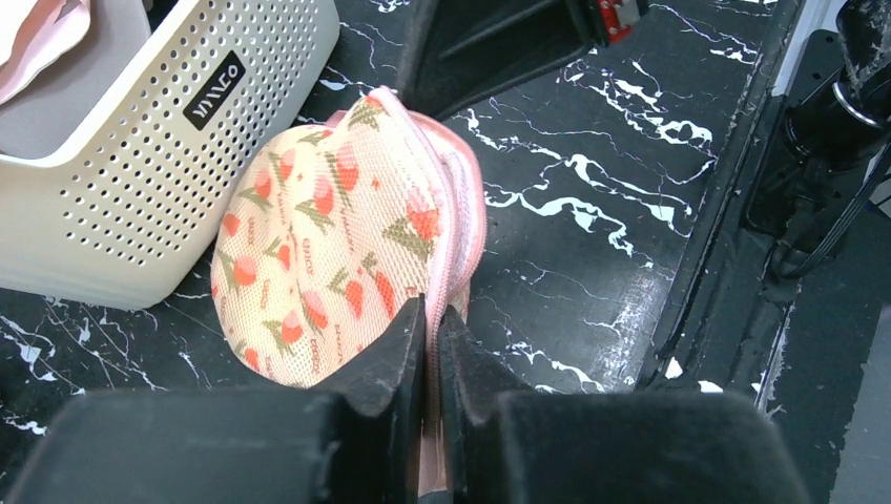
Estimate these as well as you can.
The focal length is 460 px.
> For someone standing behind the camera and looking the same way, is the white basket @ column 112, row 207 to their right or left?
left
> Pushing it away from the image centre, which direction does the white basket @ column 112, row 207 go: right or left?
left
